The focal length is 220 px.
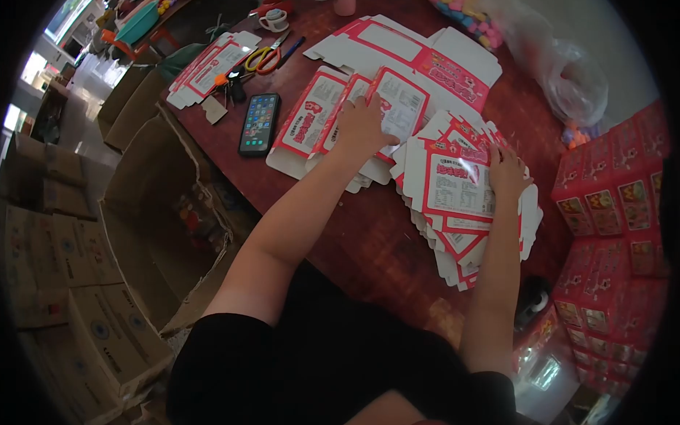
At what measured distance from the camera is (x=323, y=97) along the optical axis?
0.433 metres

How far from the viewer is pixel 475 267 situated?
397 mm

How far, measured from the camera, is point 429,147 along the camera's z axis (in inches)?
15.54

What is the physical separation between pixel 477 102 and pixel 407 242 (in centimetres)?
41.7

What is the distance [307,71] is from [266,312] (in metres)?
0.545

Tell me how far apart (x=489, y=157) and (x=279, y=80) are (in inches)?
20.88

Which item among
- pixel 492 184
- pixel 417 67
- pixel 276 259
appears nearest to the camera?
pixel 276 259

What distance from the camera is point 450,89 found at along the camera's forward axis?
1.506ft

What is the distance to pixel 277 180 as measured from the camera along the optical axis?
0.450m

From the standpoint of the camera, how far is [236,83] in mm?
469

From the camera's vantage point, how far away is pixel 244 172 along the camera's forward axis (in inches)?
17.89

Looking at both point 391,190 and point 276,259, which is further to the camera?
point 391,190

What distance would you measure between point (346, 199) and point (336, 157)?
0.137 metres

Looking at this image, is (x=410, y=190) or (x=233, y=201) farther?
(x=233, y=201)

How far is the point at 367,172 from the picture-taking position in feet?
1.414

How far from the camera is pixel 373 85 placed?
1.355 ft

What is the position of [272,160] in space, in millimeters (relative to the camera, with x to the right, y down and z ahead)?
(-137, -104, 429)

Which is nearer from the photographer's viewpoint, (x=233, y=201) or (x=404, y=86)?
(x=404, y=86)

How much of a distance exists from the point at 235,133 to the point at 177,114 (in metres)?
0.256

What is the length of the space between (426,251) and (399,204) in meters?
0.113

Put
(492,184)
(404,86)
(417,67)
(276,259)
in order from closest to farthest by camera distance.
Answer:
(276,259) < (492,184) < (404,86) < (417,67)

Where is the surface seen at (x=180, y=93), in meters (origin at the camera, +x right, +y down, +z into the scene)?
(-0.490, -0.365, 0.483)

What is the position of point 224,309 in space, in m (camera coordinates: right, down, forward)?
(-0.126, 0.106, 0.204)
